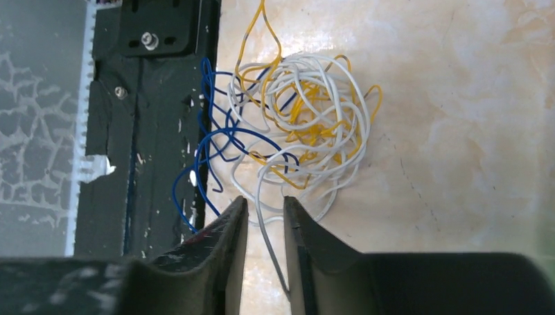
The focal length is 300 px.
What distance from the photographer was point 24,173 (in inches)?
11.07

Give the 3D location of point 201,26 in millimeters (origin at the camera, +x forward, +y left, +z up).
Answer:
(239, 60, 105)

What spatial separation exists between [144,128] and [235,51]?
0.10m

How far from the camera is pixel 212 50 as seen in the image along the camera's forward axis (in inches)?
9.47

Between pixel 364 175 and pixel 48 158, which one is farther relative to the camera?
pixel 48 158

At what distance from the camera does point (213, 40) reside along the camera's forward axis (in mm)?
240

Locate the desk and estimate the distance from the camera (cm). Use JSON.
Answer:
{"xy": [465, 118], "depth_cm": 18.2}

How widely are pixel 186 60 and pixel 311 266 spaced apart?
0.22 meters

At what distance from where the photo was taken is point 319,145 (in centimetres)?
19.2

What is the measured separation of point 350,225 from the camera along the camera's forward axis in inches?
7.78

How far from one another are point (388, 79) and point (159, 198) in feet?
0.63

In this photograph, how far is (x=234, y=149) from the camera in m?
0.23

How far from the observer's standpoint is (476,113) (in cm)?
18.1

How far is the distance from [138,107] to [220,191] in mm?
103

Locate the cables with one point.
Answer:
(299, 125)

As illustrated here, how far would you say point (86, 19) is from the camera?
0.27 m

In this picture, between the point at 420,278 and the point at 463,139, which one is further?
the point at 463,139

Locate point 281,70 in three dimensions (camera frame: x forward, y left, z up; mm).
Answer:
(182, -2, 52)

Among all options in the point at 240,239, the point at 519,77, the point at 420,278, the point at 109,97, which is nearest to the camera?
the point at 420,278
